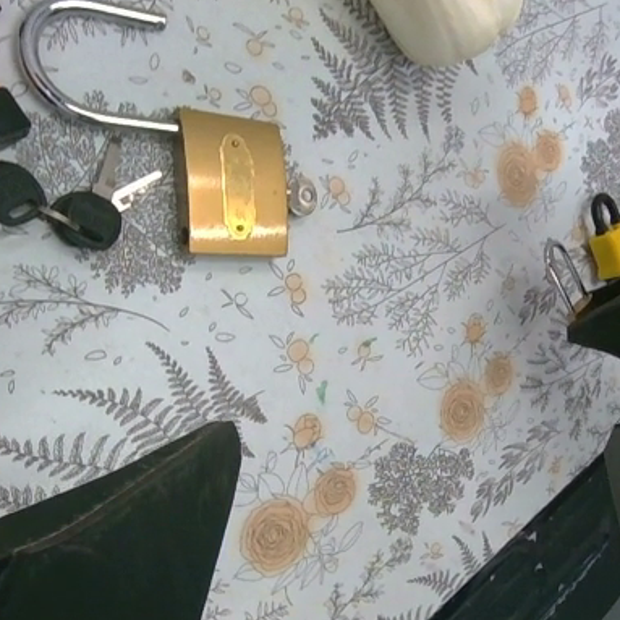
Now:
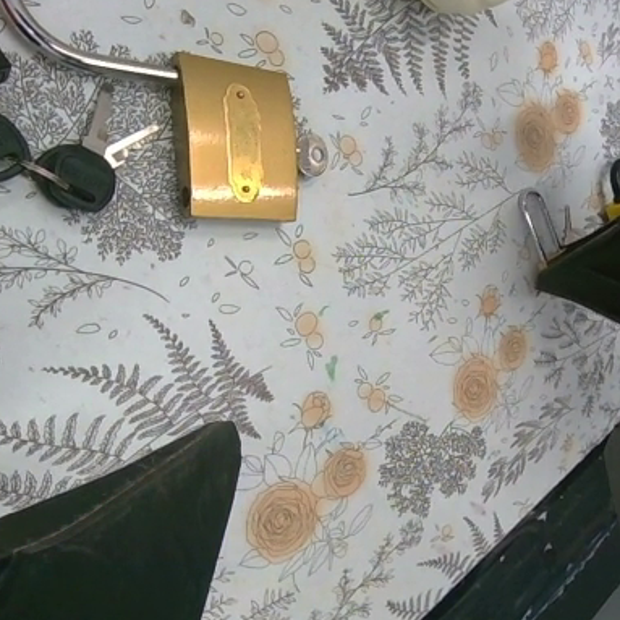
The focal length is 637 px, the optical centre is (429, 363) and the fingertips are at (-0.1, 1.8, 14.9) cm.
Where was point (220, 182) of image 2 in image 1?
[217, 222]
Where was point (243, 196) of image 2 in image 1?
[238, 234]
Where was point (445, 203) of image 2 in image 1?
[430, 237]
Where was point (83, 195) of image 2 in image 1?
[92, 235]
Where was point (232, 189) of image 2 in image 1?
[227, 228]
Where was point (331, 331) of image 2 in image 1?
[321, 357]
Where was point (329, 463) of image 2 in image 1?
[320, 482]
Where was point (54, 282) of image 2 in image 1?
[65, 313]
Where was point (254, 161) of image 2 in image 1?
[248, 202]
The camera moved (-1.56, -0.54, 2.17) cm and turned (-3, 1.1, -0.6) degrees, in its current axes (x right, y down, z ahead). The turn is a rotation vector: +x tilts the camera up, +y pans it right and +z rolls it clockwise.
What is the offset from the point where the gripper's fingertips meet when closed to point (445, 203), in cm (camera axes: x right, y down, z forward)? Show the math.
In image 1: (430, 237)
Lens distortion: small
Corrected for the turn = (430, 237) rotated by (3, -1.1, 0.6) degrees = (419, 202)
Parallax in x = 419 - 445 = -26 px
Pixels from centre = 419 - 429 = -10 px
Depth = (focal length * move right - pixels from centre * move ahead) / parallax = (637 * (-1.56) - (-10) * 2.17) / (-26) = (-993.72 - (-21.7)) / (-26) = -972.02 / (-26) = 37.4 cm
Right of the camera = (x - centre x) * depth / focal length = (445 - 429) * 37.4 / 637 = 0.9 cm
Down from the camera = (y - centre y) * depth / focal length = (203 - 363) * 37.4 / 637 = -9.4 cm
Offset = (right, down, depth) - fingertips = (0.9, -9.4, 37.4) - (-0.1, 1.8, 14.9) = (1.0, -11.2, 22.5) cm
Between the fingers? no
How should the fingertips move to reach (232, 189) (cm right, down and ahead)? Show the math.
In image 1: (227, 228)
Lens distortion: small
Corrected for the turn = (227, 228) rotated by (3, -1.1, 0.6) degrees = (212, 190)
Parallax in x = 212 - 232 = -20 px
Pixels from centre = 212 - 429 = -217 px
Depth = (focal length * move right - pixels from centre * move ahead) / parallax = (637 * (-1.56) - (-217) * 2.17) / (-20) = (-993.72 - (-470.89)) / (-20) = -522.83 / (-20) = 26.1 cm
Right of the camera = (x - centre x) * depth / focal length = (232 - 429) * 26.1 / 637 = -8.1 cm
Down from the camera = (y - centre y) * depth / focal length = (189 - 363) * 26.1 / 637 = -7.1 cm
Offset = (right, down, depth) - fingertips = (-8.1, -7.1, 26.1) - (-0.1, 1.8, 14.9) = (-8.0, -8.9, 11.2) cm
Between the fingers? no
